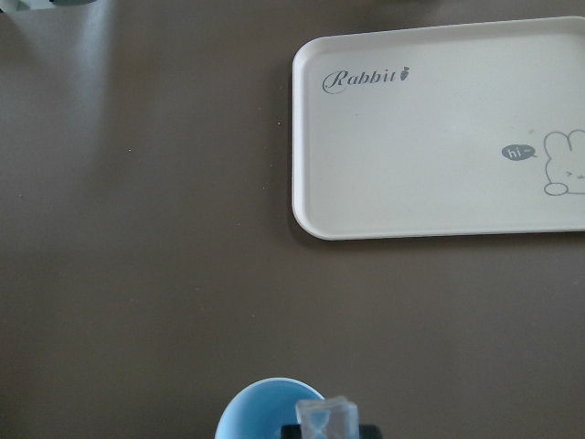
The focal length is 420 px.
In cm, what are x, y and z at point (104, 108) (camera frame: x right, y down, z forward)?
(-20.4, -11.8, 45.6)

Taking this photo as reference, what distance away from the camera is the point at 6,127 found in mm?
464

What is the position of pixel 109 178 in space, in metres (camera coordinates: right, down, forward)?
(-0.185, -0.039, 0.423)

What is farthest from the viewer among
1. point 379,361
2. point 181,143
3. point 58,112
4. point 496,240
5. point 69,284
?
point 58,112

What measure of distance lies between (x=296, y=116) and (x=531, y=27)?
0.25m

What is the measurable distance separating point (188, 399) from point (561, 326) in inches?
11.69

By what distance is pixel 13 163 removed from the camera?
0.45m

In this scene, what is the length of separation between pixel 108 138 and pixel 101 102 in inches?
1.93

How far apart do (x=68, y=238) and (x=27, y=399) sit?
0.14 meters

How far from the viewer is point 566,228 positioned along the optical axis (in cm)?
34.3

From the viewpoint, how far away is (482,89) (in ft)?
1.33

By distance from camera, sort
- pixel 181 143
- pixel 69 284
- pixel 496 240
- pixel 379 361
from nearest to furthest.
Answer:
1. pixel 379 361
2. pixel 496 240
3. pixel 69 284
4. pixel 181 143

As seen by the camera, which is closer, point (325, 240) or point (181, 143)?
point (325, 240)

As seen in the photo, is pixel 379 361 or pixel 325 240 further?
pixel 325 240

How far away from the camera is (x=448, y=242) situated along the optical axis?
14.08 inches

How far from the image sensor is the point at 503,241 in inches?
13.86

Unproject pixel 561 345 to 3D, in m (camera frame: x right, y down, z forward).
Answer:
(0.203, 0.096, 0.319)

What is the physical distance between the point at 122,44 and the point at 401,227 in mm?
378

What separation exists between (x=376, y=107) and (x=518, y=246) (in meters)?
0.18

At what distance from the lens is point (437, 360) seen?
0.33 meters

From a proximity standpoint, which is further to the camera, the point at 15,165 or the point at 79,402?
the point at 15,165

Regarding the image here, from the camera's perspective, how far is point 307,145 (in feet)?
1.34

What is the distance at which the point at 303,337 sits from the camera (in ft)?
1.13
